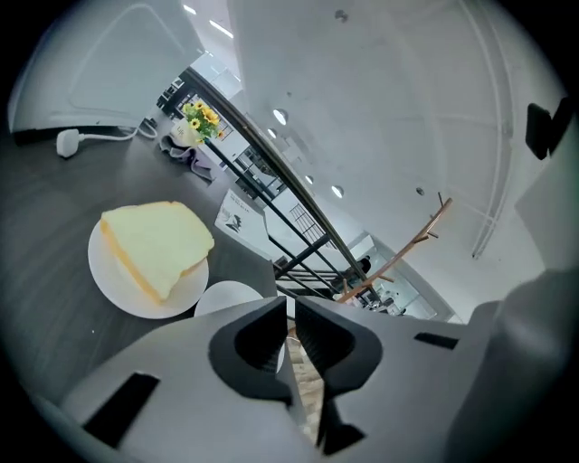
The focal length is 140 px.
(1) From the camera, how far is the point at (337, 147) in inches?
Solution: ~158.8 in.
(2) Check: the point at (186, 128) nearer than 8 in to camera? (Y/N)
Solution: N.
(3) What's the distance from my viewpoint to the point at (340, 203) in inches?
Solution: ~215.9 in.
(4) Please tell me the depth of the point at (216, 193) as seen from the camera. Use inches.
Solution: ~15.8 in.
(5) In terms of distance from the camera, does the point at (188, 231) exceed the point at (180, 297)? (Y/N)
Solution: Y.
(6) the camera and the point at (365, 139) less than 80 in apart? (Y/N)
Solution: N.
